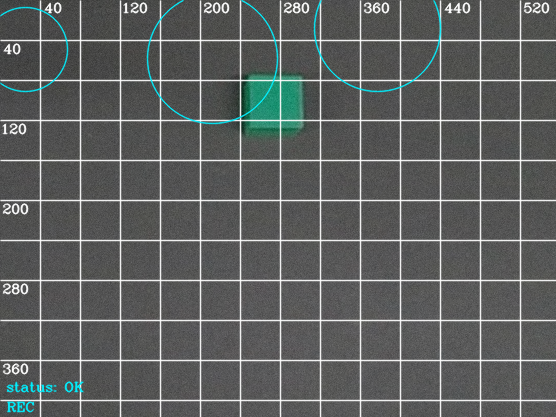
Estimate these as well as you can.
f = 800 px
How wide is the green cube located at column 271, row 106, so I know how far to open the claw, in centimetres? Approx. 4.3 centimetres
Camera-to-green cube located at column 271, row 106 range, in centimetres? Approx. 53.2 centimetres
